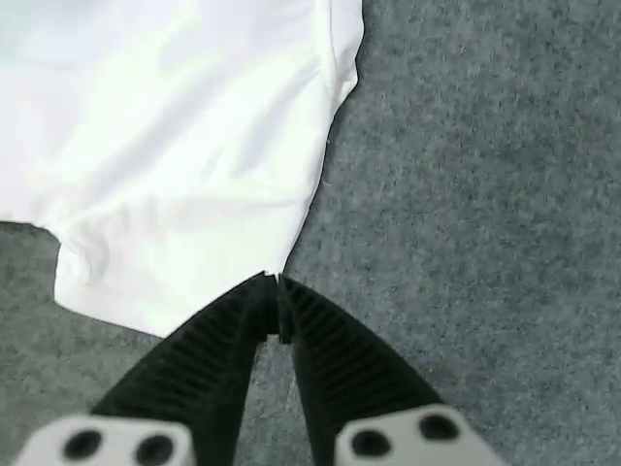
> Estimate the real-world distance between point (431, 407) and point (300, 110). Tell me briefly.
Around 0.196 m, point to point.
> Estimate the real-world distance between point (454, 225) and point (498, 49). Tell me briefly.
Around 0.106 m, point to point.
> Estimate the real-world distance between point (159, 103) and point (307, 267). Tell me briefly.
Around 0.123 m, point to point.
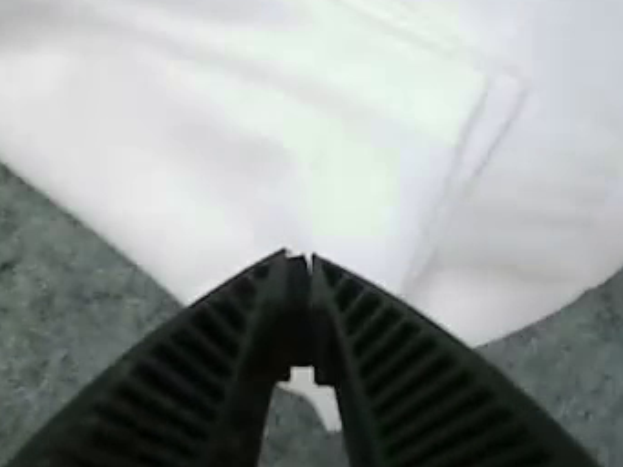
> Estimate the real-world distance between point (561, 217) and point (322, 22). Tell me briefly.
Around 0.064 m, point to point.
> Estimate the real-world distance between point (77, 17) and point (291, 415). Tell me briefly.
Around 0.108 m, point to point.
> Estimate the real-world distance between point (86, 338) and point (66, 176). Tell me briefly.
Around 0.043 m, point to point.
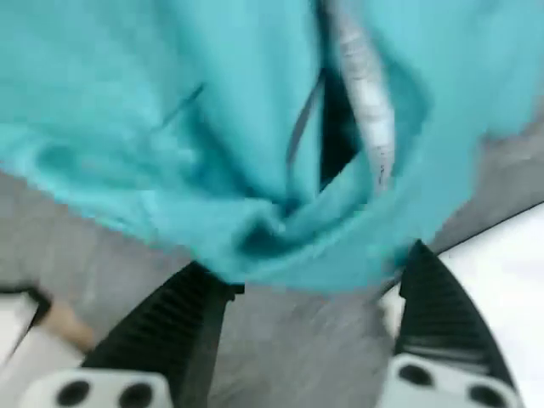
> Estimate the real-world distance between point (235, 310) and point (247, 359). Tell me briefly.
Around 0.034 m, point to point.
> Estimate the real-world distance between point (178, 339) and point (160, 269). Tell me briefly.
Around 0.109 m, point to point.
> Estimate the real-world distance between point (20, 351) and point (200, 298). Tell me briefly.
Around 0.141 m, point to point.
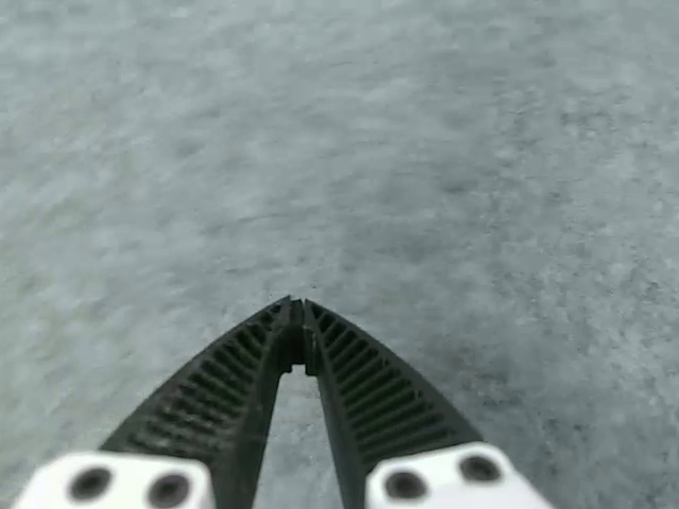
> Estimate the real-world distance between point (296, 79) and point (125, 243). Tell me briefly.
Around 0.095 m, point to point.
> Estimate the real-world distance between point (318, 434) and point (395, 227). Tell me briefly.
Around 0.080 m, point to point.
> Estimate the real-world distance between point (385, 243) and point (482, 119). Tell me briefly.
Around 0.066 m, point to point.
